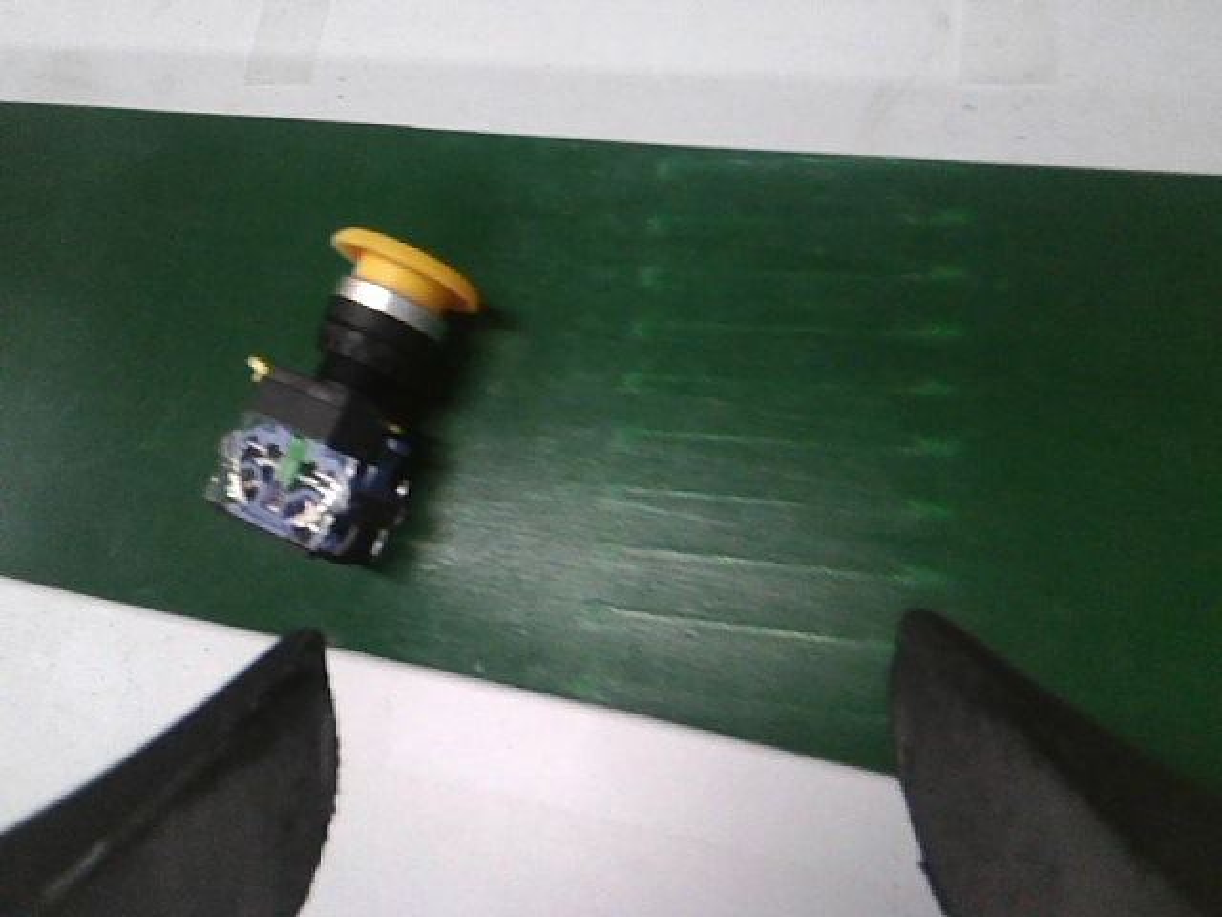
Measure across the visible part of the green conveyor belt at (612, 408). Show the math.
True size ≈ 14.8 cm
Opposite edges: (595, 700), (629, 145)
Apparent size = √((629 − 595)² + (700 − 145)²) = 556 px
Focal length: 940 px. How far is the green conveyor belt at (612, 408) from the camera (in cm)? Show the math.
Depth = focal length × true size ÷ apparent size = 940 × 14.8 ÷ 556 = 25.0 cm
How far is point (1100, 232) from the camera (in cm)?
22.8
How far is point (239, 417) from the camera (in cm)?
26.4
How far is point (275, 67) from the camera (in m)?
0.305
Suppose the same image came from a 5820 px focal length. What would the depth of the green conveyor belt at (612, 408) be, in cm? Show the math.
Depth = focal length × true size ÷ apparent size = 5820 × 14.8 ÷ 556 = 154.9 cm
